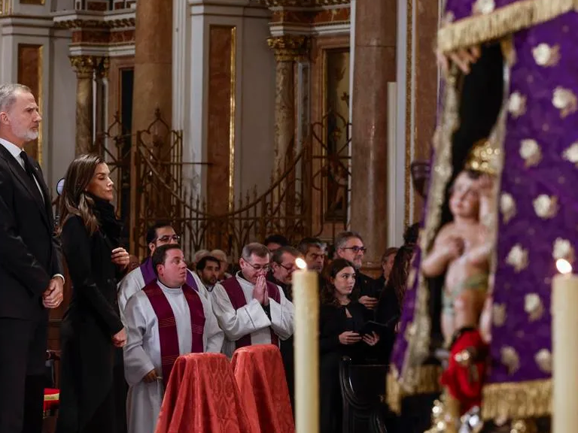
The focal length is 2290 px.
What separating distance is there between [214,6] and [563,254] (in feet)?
72.7

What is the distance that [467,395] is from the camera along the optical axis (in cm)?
516

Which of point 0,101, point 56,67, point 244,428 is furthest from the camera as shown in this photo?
point 56,67

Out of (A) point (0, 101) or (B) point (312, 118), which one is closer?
(A) point (0, 101)

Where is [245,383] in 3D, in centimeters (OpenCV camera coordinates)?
(-24, 91, 1250)

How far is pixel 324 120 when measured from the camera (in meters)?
27.6

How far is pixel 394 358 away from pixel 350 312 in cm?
889

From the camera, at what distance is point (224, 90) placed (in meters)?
27.3

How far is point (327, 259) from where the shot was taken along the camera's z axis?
19280 mm

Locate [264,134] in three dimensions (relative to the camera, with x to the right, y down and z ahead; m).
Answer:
(-0.30, -1.02, 28.42)

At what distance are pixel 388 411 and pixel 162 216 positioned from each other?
1041cm

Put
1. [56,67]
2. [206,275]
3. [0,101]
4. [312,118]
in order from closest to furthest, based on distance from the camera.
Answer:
[0,101]
[206,275]
[312,118]
[56,67]

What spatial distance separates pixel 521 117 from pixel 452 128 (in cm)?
30

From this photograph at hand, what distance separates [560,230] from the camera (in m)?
5.04

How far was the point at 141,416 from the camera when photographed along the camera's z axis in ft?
41.4

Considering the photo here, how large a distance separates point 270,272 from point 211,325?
279cm

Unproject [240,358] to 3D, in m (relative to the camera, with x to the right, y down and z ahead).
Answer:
(-0.27, 0.78, 12.56)

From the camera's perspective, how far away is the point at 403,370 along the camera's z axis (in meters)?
5.53

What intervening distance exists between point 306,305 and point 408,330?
1.58 meters

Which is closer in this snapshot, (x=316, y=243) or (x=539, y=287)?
(x=539, y=287)

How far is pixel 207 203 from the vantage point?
2636 cm

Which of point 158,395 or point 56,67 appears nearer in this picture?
point 158,395

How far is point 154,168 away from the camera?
952 inches
